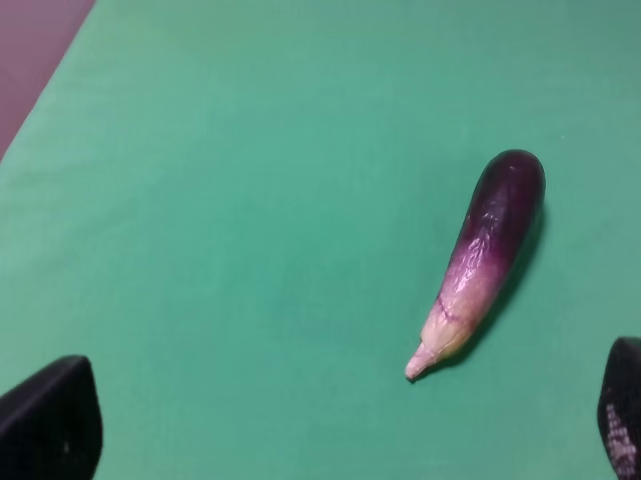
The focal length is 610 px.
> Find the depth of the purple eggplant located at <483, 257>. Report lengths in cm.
35.7
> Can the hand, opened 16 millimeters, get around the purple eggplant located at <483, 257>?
nope
